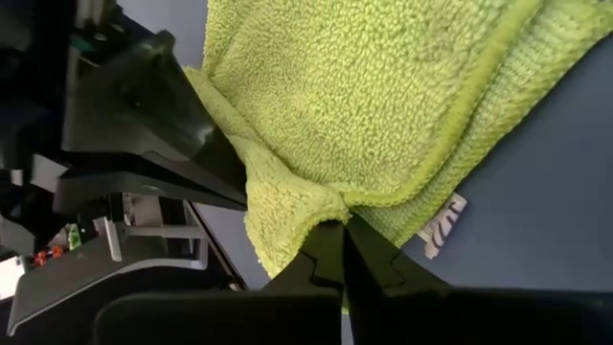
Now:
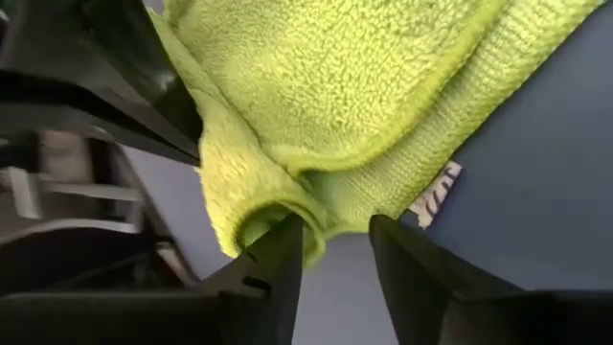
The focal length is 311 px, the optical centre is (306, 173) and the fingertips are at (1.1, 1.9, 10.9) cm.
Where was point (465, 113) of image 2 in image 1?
[469, 146]
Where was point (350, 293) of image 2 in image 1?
out of view
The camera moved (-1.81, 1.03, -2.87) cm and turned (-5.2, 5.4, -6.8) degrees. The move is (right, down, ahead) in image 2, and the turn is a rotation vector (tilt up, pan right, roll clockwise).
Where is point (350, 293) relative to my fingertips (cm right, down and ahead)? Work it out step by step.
Match in image 1: out of view, so can't triangulate
Depth ≈ 14.0 cm
Right of the camera = (x - centre x) · depth / focal length = (350 - 306) · 14.0 / 311 = 2.0 cm
Down from the camera = (y - centre y) · depth / focal length = (293 - 173) · 14.0 / 311 = 5.4 cm
From the fingertips = (right, down, depth) - fingertips = (2.0, 5.4, 14.0) - (1.1, 1.9, 10.9) = (0.9, 3.5, 3.1) cm
Would the fingertips close on that exact spot? no
